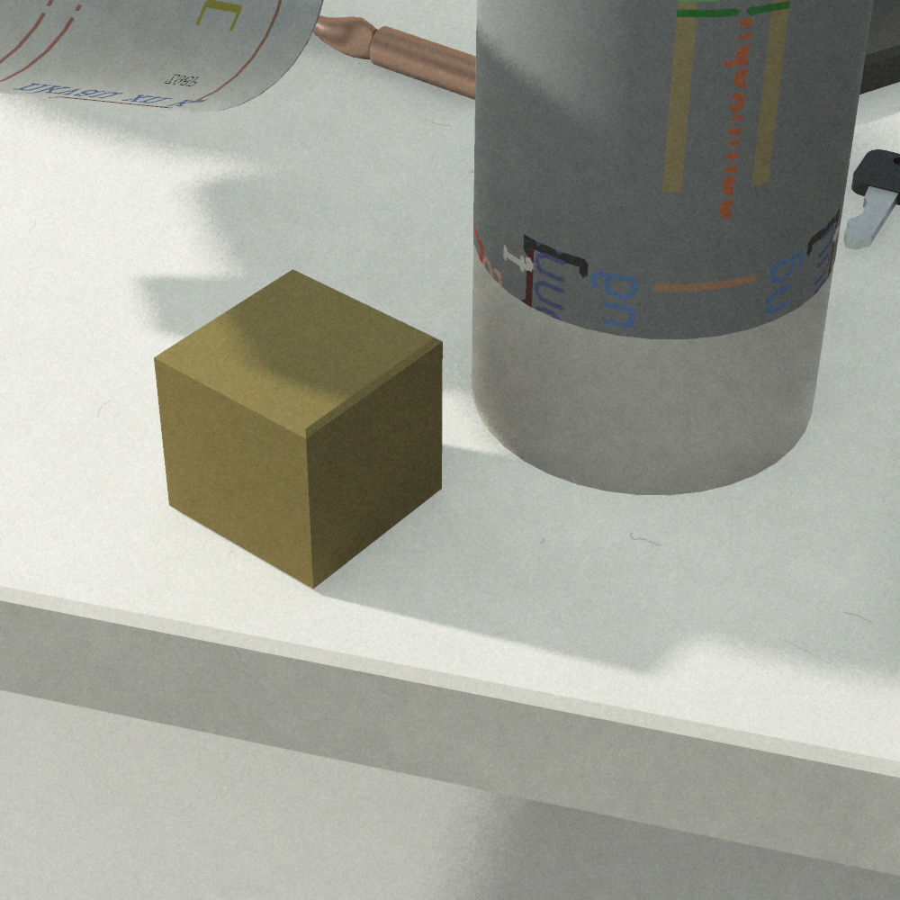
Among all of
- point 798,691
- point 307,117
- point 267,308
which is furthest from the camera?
point 307,117

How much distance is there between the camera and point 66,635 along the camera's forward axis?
0.41 meters

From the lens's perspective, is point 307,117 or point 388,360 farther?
point 307,117

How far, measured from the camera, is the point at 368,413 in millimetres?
392

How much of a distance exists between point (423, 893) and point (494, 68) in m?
1.12

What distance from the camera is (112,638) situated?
1.319ft

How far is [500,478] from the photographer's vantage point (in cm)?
43.1

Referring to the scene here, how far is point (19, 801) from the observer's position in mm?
1510

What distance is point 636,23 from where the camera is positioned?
0.36 metres

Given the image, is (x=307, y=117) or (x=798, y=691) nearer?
(x=798, y=691)

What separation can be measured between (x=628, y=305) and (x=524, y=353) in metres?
0.03

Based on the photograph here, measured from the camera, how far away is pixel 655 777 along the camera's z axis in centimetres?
38.6

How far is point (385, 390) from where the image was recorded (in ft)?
1.29

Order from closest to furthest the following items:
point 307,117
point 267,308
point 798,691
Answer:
point 798,691, point 267,308, point 307,117

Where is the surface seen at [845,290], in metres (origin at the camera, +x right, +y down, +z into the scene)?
(0.094, -0.038, 0.487)

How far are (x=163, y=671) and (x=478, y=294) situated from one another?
0.335 feet

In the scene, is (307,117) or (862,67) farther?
(307,117)

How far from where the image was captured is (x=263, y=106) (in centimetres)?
55.4

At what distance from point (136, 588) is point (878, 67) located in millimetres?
268

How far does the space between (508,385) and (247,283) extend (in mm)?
88

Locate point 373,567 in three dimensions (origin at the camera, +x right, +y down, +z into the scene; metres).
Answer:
(-0.015, 0.023, 0.409)

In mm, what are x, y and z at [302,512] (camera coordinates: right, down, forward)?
(-28, 12, 391)

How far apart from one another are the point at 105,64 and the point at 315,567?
11.0 centimetres
